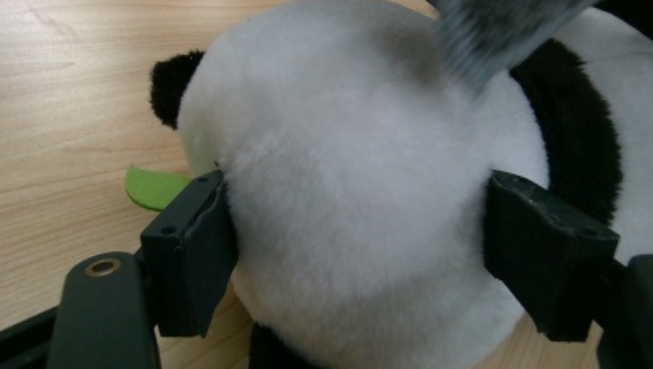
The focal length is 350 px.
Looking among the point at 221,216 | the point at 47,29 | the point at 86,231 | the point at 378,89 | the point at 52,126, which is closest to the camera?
the point at 221,216

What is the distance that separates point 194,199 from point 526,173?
0.088 m

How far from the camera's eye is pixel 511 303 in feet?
0.315

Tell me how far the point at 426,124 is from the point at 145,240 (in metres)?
0.080

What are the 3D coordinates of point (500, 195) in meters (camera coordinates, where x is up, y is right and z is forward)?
(-0.003, 0.042, 0.084)

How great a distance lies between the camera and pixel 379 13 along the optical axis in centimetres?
10.3

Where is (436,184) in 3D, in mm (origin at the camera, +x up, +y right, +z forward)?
(0, 29, 93)

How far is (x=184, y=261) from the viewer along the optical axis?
66 millimetres

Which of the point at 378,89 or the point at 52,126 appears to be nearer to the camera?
the point at 378,89

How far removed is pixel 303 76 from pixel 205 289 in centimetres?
6.6

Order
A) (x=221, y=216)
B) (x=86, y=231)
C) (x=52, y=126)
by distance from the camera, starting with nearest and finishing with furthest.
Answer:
(x=221, y=216)
(x=86, y=231)
(x=52, y=126)

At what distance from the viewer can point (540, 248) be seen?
0.070 meters

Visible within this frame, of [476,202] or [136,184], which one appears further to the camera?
[136,184]

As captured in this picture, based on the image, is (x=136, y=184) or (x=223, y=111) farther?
(x=136, y=184)

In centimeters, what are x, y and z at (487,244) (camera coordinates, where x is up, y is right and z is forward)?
(-1.5, 4.1, 8.9)

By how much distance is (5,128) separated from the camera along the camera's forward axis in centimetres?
14.6

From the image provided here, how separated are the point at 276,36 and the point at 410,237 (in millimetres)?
76

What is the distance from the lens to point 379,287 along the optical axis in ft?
0.311

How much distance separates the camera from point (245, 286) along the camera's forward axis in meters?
0.095

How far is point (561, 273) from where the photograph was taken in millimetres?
66

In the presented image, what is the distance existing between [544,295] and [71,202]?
0.163 m

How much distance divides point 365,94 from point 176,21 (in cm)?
20.3

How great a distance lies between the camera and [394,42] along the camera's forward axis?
11.2 cm
